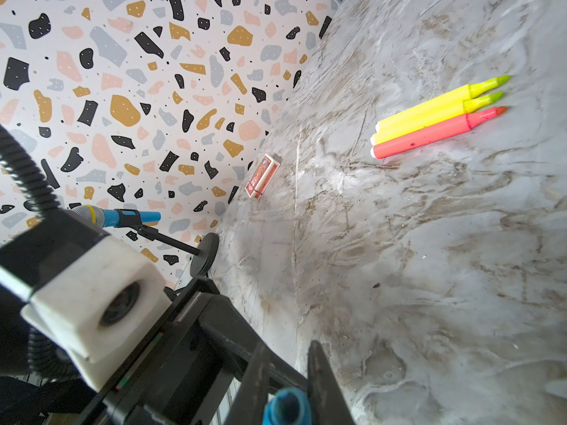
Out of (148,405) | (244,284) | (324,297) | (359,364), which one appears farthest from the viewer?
(244,284)

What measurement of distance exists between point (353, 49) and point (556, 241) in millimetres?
435

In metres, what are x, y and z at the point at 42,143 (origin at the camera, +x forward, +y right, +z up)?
(0.552, -0.526, 0.141)

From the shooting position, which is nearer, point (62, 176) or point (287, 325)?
point (287, 325)

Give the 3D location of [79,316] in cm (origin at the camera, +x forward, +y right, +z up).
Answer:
(8.7, -7.0, -3.4)

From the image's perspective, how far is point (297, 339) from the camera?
28.1 centimetres

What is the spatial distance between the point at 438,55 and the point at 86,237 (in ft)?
1.197

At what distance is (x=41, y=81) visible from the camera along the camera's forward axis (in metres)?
0.524

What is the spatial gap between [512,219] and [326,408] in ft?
0.607

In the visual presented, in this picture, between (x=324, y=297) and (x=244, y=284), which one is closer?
(x=324, y=297)

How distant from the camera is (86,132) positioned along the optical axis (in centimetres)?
57.4

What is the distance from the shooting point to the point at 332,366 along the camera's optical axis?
23.2 centimetres

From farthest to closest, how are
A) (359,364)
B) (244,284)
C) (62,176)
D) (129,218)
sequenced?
(62,176) > (129,218) > (244,284) > (359,364)

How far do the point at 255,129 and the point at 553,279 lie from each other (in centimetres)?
65.4

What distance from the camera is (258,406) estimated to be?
0.067 metres

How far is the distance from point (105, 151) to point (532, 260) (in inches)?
29.32

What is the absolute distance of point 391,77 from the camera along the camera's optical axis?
1.107 feet

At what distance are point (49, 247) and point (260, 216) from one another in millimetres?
399

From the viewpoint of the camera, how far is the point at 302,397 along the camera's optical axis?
3.01 inches

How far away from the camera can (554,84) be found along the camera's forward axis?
0.182 metres

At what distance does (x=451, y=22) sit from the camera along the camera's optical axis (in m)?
0.290

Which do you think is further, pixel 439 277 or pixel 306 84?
pixel 306 84

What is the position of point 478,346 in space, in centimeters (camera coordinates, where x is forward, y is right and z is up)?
(15.7, 12.5, -8.1)
